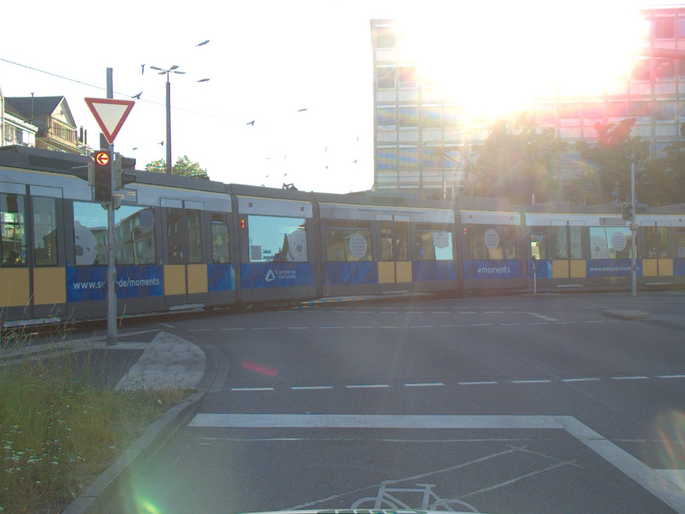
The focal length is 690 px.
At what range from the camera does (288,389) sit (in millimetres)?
7981

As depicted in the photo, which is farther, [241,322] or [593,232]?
[593,232]

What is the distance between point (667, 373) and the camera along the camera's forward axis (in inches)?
361

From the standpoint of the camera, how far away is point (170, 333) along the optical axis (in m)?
13.6

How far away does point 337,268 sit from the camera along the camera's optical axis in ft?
68.5

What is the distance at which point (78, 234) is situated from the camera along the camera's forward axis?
1345 centimetres

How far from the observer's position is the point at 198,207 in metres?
16.8

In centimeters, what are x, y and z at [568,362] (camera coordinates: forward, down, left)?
(1019, 147, -332)

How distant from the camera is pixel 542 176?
5078 cm

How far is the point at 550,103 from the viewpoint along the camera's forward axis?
5445cm

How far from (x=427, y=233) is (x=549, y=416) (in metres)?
16.9

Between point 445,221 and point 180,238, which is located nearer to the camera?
point 180,238

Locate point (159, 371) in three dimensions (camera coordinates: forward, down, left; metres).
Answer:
(9.03, 1.43, 2.39)

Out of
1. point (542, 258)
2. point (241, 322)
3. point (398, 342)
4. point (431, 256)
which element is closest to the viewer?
point (398, 342)

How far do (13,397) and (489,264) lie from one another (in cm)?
2161

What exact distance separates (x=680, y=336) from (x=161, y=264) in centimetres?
1082

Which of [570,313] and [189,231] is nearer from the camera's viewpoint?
[189,231]

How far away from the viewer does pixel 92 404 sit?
18.0 ft

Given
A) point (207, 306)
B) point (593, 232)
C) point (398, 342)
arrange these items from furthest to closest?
point (593, 232), point (207, 306), point (398, 342)

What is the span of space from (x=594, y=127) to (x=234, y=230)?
39.6 m

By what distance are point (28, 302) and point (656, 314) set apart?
570 inches

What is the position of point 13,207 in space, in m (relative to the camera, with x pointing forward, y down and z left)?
(12.24, -0.83, 5.86)

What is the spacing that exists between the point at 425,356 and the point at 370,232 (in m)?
11.3
